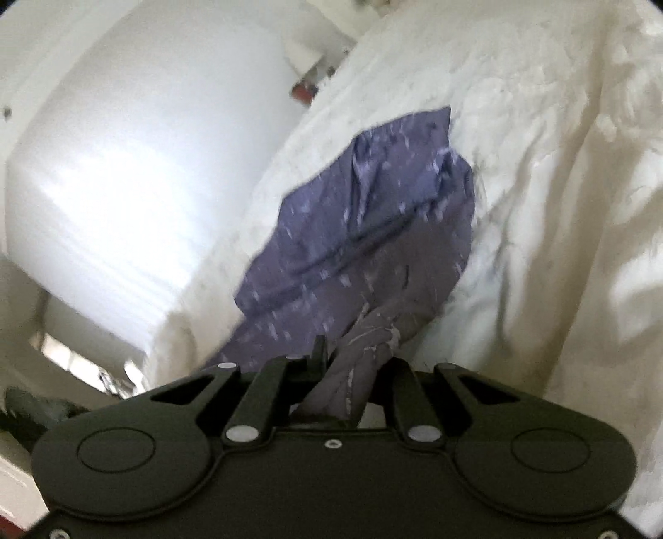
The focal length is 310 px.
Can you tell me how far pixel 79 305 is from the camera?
1.625m

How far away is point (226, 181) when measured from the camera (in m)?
1.661

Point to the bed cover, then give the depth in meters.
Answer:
[538,186], 0.217 meters

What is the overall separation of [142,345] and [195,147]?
148.4 cm

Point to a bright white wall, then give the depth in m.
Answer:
(145, 165), 1.391 m

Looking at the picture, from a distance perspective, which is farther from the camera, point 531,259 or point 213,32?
point 213,32

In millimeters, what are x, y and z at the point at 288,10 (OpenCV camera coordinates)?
(-285, -1568, 1323)

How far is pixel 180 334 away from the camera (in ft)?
2.602

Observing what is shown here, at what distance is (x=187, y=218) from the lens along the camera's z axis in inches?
62.34

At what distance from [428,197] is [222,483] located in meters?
0.336

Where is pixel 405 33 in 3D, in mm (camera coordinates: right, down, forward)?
(227, -792, 768)

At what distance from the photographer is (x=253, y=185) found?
174.5 cm

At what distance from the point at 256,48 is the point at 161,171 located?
3.280ft

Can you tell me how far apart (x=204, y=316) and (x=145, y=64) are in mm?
1613

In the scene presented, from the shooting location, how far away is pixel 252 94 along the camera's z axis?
1.621 m

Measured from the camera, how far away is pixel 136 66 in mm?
1214

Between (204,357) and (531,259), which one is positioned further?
(204,357)

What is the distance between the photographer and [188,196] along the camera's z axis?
156.0 cm

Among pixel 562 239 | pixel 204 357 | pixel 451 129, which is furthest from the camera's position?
pixel 204 357
